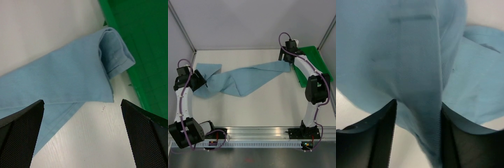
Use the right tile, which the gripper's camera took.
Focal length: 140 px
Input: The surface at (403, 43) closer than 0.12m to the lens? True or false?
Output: false
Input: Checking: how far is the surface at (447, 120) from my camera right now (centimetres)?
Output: 8.8cm
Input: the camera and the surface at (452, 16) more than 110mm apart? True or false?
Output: true
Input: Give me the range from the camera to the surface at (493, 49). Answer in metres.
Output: 0.345m
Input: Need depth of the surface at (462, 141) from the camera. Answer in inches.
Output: 2.4in
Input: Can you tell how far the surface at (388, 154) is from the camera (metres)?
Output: 0.105m
